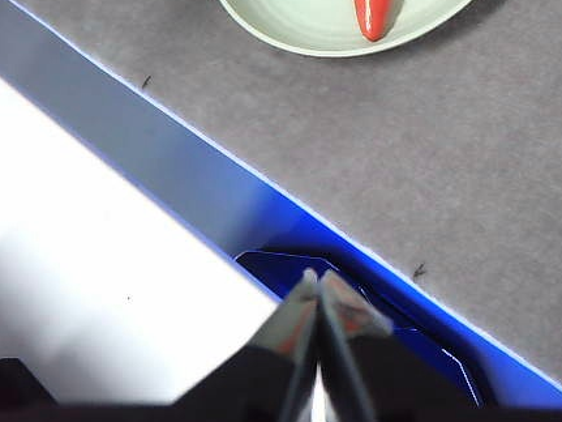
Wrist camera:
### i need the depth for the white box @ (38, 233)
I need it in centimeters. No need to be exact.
41 cm

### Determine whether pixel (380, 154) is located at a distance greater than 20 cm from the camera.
Yes

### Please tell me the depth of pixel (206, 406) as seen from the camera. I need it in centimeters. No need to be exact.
8 cm

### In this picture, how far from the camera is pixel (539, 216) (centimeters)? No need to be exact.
29 cm

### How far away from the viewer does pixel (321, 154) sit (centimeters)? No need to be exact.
34 cm

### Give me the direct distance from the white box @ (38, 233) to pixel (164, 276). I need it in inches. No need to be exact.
4 in

